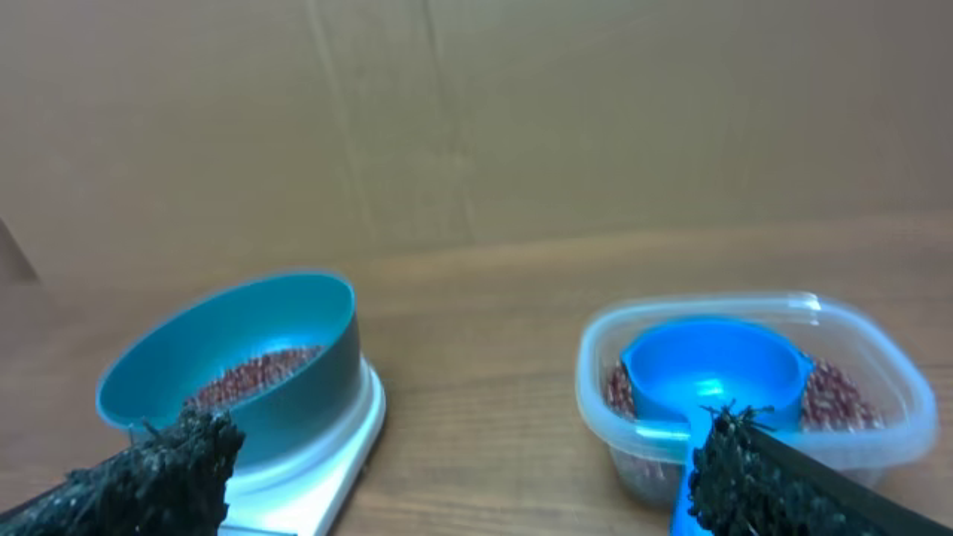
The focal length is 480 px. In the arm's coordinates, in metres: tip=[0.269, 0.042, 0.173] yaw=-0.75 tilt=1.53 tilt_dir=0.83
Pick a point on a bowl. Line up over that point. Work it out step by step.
Bowl: pixel (283, 311)
Spot straight below the gripper: below the image
Error right in the image: about -0.183 m
Error up in the image: about 0.273 m
Image right, in the arm's axes = (cos(yaw), sin(yaw)) = (cos(-0.75), sin(-0.75)) = (0.732, -0.682)
Image up, in the arm's axes = (-sin(yaw), cos(yaw)) = (0.682, 0.732)
Move = error right * image right + error up * image up = -0.183 * (0.732, -0.682) + 0.273 * (0.682, 0.732) = (0.052, 0.325) m
Goal = tip + move = (0.269, 0.042) + (0.052, 0.325) = (0.321, 0.367) m
Distance to move = sqrt(0.052^2 + 0.325^2) = 0.329 m
Lined up before moving (within 0.02 m)? 0.329 >= 0.02, so no
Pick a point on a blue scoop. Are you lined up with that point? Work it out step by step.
Blue scoop: pixel (716, 362)
Spot straight below the gripper: below the image
Error right in the image: about 0.126 m
Error up in the image: about 0.170 m
Image right, in the arm's axes = (cos(yaw), sin(yaw)) = (cos(-0.75), sin(-0.75)) = (0.732, -0.682)
Image up, in the arm's axes = (-sin(yaw), cos(yaw)) = (0.682, 0.732)
Move = error right * image right + error up * image up = 0.126 * (0.732, -0.682) + 0.170 * (0.682, 0.732) = (0.208, 0.039) m
Goal = tip + move = (0.269, 0.042) + (0.208, 0.039) = (0.477, 0.081) m
Distance to move = sqrt(0.208^2 + 0.039^2) = 0.212 m
Lined up (within 0.02 m)? 0.212 >= 0.02, so no
